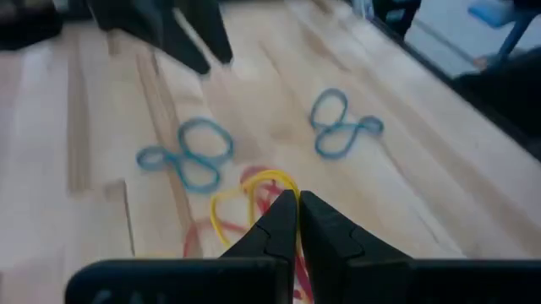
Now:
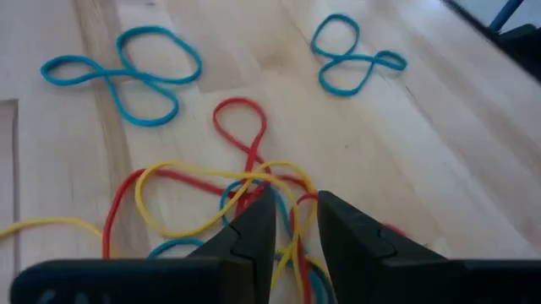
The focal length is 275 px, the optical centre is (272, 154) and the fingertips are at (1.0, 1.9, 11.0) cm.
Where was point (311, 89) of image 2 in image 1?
[309, 155]
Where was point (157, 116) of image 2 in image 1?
[206, 183]
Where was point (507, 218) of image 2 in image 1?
[456, 243]
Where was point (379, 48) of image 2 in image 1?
[362, 114]
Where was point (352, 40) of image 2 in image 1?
[341, 111]
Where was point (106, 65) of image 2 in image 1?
[172, 150]
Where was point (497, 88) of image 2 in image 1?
[460, 137]
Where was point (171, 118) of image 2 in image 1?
[214, 184]
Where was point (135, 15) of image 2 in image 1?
[187, 111]
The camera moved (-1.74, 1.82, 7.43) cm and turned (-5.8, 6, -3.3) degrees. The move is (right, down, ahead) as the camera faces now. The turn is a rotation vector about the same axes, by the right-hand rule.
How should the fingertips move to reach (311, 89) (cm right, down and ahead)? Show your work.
Match in image 1: (309, 155)
Lens distortion: small
With the camera's turn undone = (309, 155) rotated by (5.8, -6, 3.3) degrees = (281, 128)
Parallax in y = 128 - 89 = 39 px
Pixels from centre = 128 - 154 = -26 px
Depth = (focal length * move down - pixels from centre * move ahead) / parallax = (275 * 1.82 - (-26) * 7.43) / 39 = (500.5 - (-193.18)) / 39 = 693.68 / 39 = 17.8 cm
Right of the camera = (x - centre x) * depth / focal length = (311 - 272) * 17.8 / 275 = 2.5 cm
Down from the camera = (y - centre y) * depth / focal length = (89 - 154) * 17.8 / 275 = -4.2 cm
Offset = (right, down, depth) - fingertips = (2.5, -4.2, 17.8) - (1.0, 1.9, 11.0) = (1.5, -6.1, 6.8) cm
Would closing now pinch that exact spot? no
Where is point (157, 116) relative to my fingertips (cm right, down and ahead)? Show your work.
Match in image 1: (206, 183)
Lens distortion: small
With the camera's turn undone = (206, 183) rotated by (5.8, -6, 3.3) degrees = (174, 151)
Parallax in y = 151 - 116 = 35 px
Pixels from centre = 151 - 154 = -3 px
Depth = (focal length * move down - pixels from centre * move ahead) / parallax = (275 * 1.82 - (-3) * 7.43) / 35 = (500.5 - (-22.29)) / 35 = 522.79 / 35 = 14.9 cm
Right of the camera = (x - centre x) * depth / focal length = (157 - 272) * 14.9 / 275 = -6.2 cm
Down from the camera = (y - centre y) * depth / focal length = (116 - 154) * 14.9 / 275 = -2.1 cm
Offset = (right, down, depth) - fingertips = (-6.2, -2.1, 14.9) - (1.0, 1.9, 11.0) = (-7.2, -4.0, 3.9) cm
Would closing now pinch that exact spot? no
